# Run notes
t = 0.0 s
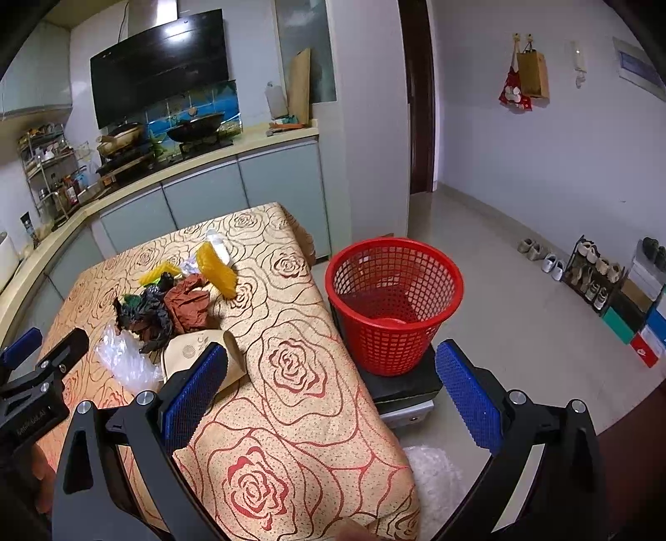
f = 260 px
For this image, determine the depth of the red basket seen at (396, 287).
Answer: approx. 493 millimeters
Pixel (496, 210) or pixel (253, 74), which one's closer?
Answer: pixel (253, 74)
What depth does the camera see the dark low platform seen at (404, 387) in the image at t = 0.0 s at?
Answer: approx. 410 millimeters
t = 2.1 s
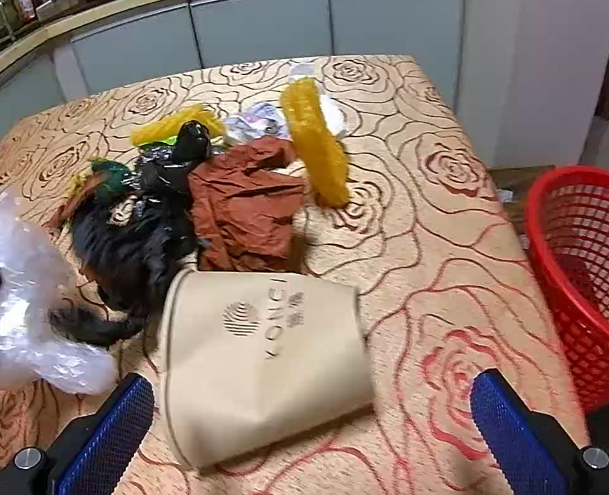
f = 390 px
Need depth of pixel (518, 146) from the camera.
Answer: approx. 930 millimeters
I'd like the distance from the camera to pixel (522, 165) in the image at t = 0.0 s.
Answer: approx. 1351 millimeters
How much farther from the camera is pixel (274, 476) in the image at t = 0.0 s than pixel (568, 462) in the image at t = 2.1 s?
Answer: 108 millimeters
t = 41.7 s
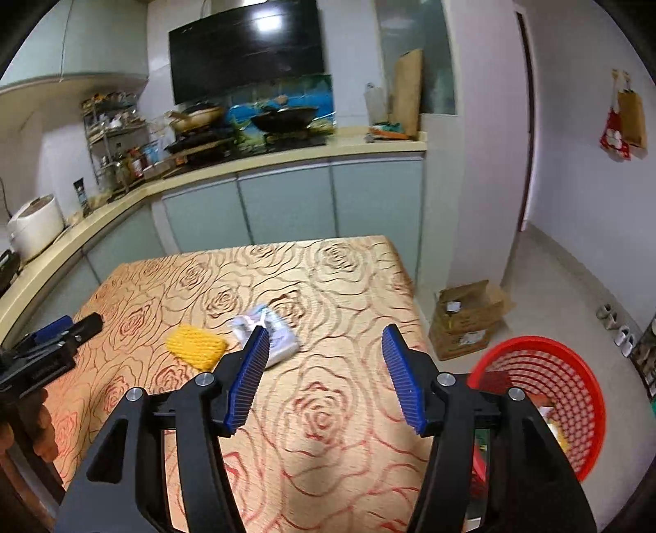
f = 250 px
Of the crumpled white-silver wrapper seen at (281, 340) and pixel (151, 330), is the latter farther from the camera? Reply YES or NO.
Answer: YES
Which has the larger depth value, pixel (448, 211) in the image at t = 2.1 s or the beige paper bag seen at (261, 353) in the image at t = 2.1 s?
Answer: pixel (448, 211) in the image at t = 2.1 s
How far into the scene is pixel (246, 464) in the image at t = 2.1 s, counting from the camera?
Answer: approx. 154 millimeters
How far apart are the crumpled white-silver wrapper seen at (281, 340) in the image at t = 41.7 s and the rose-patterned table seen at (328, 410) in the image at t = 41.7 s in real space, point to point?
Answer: approx. 87 millimeters
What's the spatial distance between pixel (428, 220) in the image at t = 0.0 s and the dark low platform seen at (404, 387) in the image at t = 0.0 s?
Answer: approx. 1691 millimeters
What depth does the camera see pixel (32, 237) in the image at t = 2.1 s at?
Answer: approx. 163 millimeters
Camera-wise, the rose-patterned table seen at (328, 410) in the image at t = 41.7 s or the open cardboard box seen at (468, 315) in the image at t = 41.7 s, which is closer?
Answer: the rose-patterned table
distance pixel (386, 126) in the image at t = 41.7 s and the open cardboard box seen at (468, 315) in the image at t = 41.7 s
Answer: approx. 1009 millimeters
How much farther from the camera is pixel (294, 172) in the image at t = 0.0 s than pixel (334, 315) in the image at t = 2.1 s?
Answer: 987 millimeters
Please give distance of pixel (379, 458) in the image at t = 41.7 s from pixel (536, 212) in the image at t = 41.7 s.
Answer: approx. 2399 millimeters
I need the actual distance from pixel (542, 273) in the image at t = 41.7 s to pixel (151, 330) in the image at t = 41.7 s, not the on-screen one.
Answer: approx. 1996 millimeters
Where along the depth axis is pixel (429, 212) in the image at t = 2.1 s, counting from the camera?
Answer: approx. 257 millimeters
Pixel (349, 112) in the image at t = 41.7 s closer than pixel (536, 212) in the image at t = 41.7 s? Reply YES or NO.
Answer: YES
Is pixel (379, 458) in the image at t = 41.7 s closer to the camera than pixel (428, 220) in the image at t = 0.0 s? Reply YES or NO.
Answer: YES
